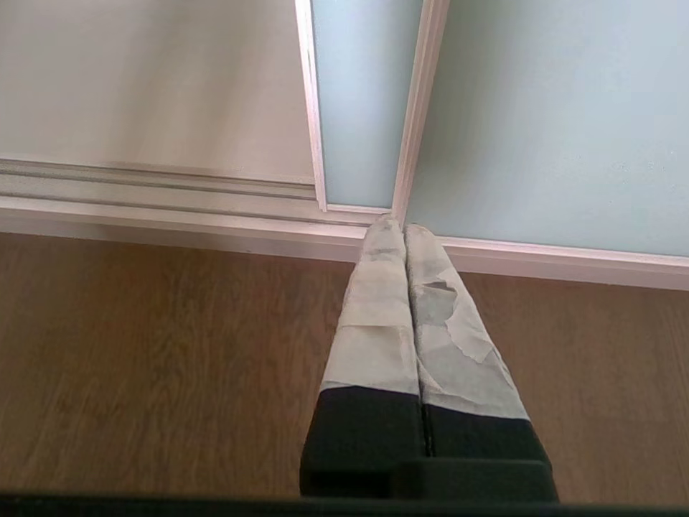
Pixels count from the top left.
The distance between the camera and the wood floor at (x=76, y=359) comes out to 0.732 m.
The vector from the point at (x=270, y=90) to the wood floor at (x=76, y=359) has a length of 0.566 m.
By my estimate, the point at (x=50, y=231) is 0.809 m from the camera.
